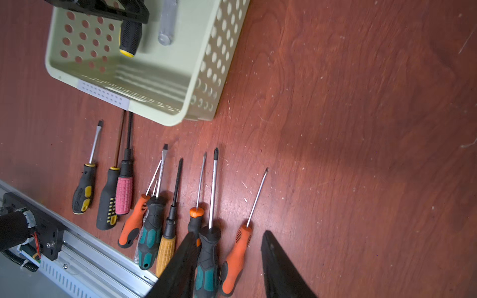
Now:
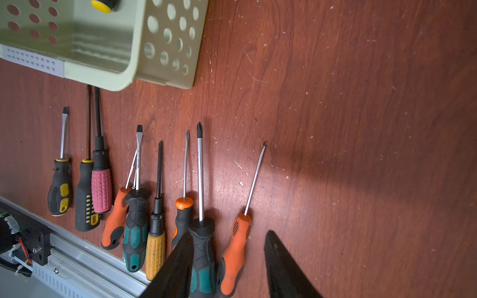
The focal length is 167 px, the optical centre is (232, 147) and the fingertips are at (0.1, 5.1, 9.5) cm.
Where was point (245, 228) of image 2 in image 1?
[246, 237]
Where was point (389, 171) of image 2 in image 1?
[359, 201]
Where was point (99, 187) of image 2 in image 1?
[123, 191]
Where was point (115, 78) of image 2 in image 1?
[169, 117]
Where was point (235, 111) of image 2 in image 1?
[245, 142]
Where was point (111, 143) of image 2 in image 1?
[137, 155]
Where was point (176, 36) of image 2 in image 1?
[209, 87]
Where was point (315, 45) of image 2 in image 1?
[309, 102]
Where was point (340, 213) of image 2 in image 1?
[323, 231]
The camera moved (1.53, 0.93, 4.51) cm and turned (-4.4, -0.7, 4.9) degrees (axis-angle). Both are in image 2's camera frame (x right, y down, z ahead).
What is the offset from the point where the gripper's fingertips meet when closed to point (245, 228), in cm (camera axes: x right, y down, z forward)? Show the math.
Same point in image 1: (246, 237)
Lens distortion: small
Corrected for the turn = (246, 237) rotated by (4.4, 0.7, -4.9) degrees = (254, 220)
Shift in x = 254 − 245 = 9 px, too small to triangulate
Depth ≈ 16.6 cm
Right of the camera ≈ 1.3 cm
Down from the camera ≈ 7.5 cm
Offset = (right, down, depth) − fingertips = (1.3, 7.5, 16.6) − (0.1, 5.1, 9.5) = (1.2, 2.4, 7.1) cm
Is that point where the fingertips would close? no
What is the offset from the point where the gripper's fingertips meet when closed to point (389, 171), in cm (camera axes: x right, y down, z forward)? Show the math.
Same point in image 1: (359, 201)
Lens distortion: small
Corrected for the turn = (359, 201) rotated by (4.4, 0.7, -4.9) degrees = (363, 177)
Shift in x = 363 − 389 = -26 px
Pixels from centre = 363 − 232 = 131 px
Depth = (focal length × move right − pixels from centre × move ahead) ÷ shift = (167 × 1.53 − 131 × 4.51) ÷ (-26) = (255.51 − 590.81) ÷ (-26) = -335.3 ÷ (-26) = 12.9 cm
Right of the camera = (x − centre x) × depth ÷ focal length = (389 − 232) × 12.9 ÷ 167 = 12.1 cm
Down from the camera = (y − centre y) × depth ÷ focal length = (171 − 147) × 12.9 ÷ 167 = 1.9 cm
Offset = (right, down, depth) − fingertips = (12.1, 1.9, 12.9) − (0.1, 5.1, 9.5) = (12.0, -3.2, 3.4) cm
Is that point where the fingertips would close? no
